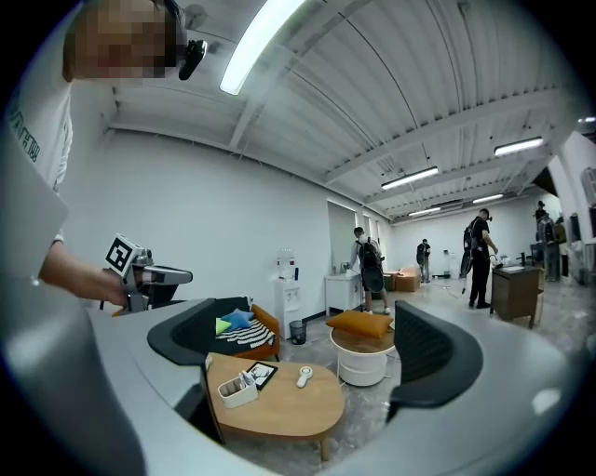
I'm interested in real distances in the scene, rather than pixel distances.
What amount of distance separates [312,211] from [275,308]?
1.882 metres

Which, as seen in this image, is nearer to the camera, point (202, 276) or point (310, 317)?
point (202, 276)

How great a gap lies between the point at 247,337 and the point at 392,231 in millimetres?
6033

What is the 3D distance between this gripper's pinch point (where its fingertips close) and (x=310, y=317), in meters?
2.650

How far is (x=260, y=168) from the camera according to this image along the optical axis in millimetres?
2186

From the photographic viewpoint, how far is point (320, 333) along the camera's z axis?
186.6cm

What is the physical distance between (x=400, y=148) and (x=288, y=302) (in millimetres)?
2816

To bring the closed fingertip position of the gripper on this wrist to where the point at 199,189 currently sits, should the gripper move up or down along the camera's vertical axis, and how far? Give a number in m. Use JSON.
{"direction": "up", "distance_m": 0.661}

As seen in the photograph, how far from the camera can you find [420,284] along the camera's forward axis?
3912 millimetres

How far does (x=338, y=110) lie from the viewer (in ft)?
4.568

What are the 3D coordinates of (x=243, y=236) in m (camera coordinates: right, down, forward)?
(-0.790, 0.014, 1.862)

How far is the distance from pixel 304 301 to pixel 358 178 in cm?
287.8

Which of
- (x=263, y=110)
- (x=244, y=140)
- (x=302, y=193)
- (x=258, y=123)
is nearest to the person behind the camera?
(x=263, y=110)

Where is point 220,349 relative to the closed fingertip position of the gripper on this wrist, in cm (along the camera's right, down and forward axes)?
(-67.0, 90.3, 79.2)

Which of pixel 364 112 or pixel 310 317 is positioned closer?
pixel 364 112

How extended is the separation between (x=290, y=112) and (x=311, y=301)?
9.625 feet

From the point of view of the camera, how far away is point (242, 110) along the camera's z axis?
132.3cm

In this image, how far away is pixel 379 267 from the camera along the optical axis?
227.8cm

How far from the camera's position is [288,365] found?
701 mm

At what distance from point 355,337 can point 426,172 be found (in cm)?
290.7

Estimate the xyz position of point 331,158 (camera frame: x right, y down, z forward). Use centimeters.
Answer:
(55.2, -141.5, 236.9)

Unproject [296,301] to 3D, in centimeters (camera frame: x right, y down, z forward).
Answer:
(-6.1, 93.8, 188.8)

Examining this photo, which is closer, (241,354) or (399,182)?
(241,354)

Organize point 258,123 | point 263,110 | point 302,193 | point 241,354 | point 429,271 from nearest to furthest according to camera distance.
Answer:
point 241,354
point 263,110
point 258,123
point 302,193
point 429,271

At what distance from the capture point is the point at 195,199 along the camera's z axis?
1.518 metres

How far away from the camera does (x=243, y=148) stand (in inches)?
71.60

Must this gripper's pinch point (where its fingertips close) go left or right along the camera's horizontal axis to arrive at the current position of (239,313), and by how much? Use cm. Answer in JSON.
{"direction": "left", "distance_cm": 67.0}
